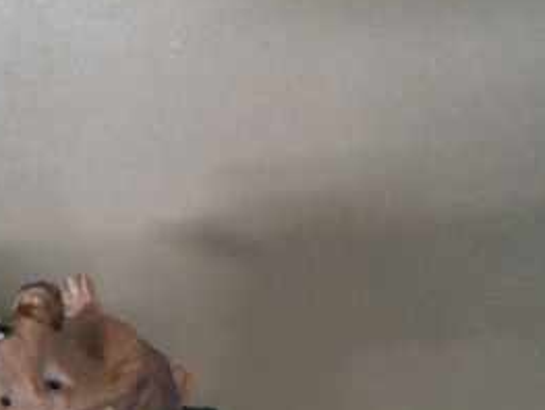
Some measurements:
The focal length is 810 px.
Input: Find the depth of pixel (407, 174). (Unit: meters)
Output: approx. 0.225 metres
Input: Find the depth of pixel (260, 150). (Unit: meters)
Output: approx. 0.224 metres
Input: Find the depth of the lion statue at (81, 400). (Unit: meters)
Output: approx. 0.114 metres
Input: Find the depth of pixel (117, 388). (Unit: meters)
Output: approx. 0.119 metres
